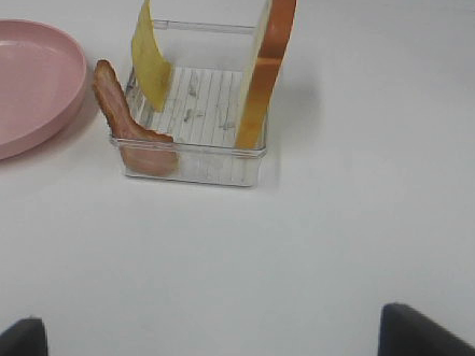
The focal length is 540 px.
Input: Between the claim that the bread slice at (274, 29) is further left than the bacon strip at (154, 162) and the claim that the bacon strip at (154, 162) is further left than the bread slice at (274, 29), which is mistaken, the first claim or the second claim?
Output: The first claim
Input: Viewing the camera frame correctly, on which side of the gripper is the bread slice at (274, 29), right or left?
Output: Right
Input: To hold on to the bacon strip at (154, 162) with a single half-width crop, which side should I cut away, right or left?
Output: Right
